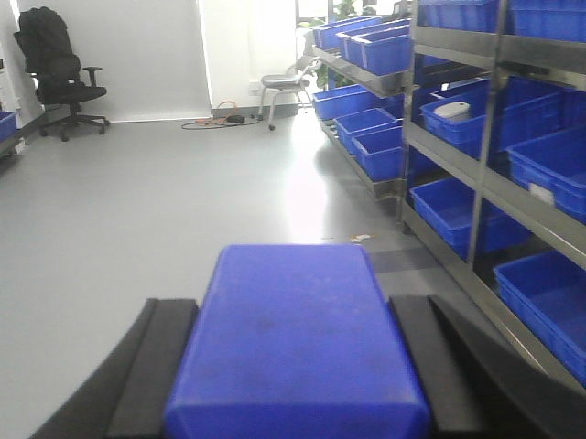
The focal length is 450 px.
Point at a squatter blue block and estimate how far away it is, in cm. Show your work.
Location: (296, 354)
Opposite edges: (189, 341), (403, 341)
Size in the image = 403 - 189 = 214 px
Physical size ~ 4.2 cm
Distance = focal length * physical size / size in the image = 450 * 4.2 / 214 = 8.8 cm
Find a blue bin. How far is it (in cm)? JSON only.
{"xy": [542, 287], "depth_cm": 147.5}
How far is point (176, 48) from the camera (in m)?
4.336
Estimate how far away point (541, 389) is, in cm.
7.2
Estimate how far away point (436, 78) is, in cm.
202.4
